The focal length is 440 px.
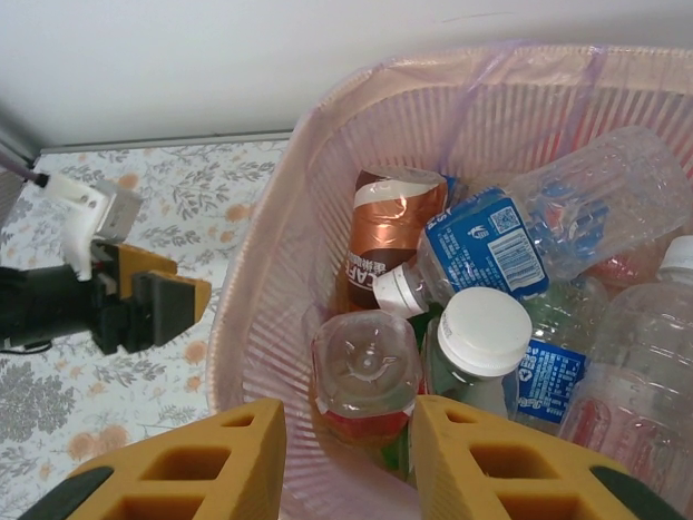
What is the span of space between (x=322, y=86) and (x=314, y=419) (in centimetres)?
50.7

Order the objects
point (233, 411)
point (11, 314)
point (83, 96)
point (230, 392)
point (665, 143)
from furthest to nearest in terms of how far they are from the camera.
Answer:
point (83, 96), point (11, 314), point (665, 143), point (230, 392), point (233, 411)

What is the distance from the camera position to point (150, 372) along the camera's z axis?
543 mm

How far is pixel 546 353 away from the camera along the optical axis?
0.814 feet

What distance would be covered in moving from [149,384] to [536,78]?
0.522m

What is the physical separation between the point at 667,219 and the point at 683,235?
0.037m

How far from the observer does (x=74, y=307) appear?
1.088ft

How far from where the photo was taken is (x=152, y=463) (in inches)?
2.59

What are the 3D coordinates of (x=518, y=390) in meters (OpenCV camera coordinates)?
(0.094, 0.071, 0.239)

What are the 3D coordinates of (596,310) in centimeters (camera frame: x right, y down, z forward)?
(14.6, 2.9, 25.4)

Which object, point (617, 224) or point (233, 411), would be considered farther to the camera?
point (617, 224)

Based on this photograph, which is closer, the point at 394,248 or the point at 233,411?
the point at 233,411

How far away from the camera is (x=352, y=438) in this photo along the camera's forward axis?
22.7 centimetres

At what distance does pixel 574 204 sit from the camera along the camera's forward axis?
22.2 centimetres

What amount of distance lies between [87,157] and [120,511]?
2.795 feet

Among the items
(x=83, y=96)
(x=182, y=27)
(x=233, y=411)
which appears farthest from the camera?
(x=83, y=96)

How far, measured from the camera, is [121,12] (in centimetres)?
56.5

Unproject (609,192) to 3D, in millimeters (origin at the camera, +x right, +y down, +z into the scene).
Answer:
(131, -34, 216)

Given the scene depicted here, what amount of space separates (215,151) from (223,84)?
102 millimetres

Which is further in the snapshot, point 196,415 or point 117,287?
point 196,415

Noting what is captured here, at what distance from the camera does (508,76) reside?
0.239 metres

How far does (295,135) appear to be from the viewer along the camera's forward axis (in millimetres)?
242

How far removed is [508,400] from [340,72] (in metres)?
0.502
